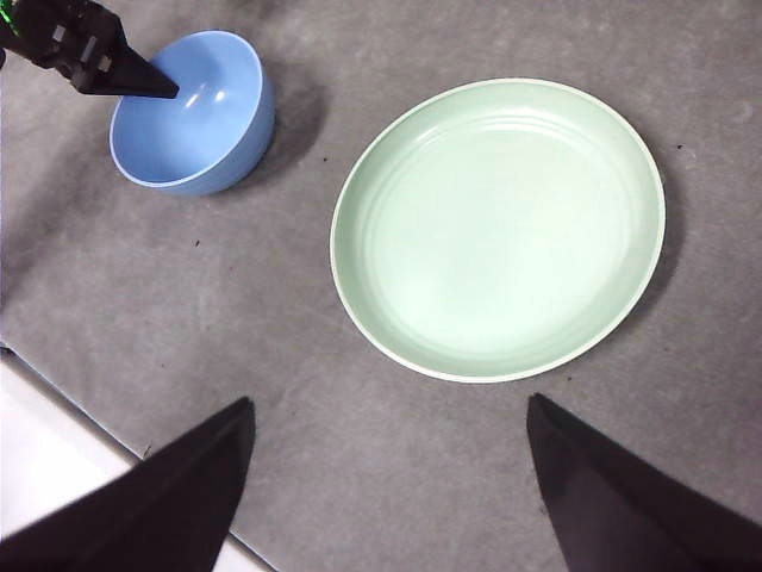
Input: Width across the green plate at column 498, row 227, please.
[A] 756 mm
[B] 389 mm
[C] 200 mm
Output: [C]
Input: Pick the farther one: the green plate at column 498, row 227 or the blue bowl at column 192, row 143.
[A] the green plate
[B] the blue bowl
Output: [B]
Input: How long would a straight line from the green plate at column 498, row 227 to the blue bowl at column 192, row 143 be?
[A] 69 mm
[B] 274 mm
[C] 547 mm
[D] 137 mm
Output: [B]
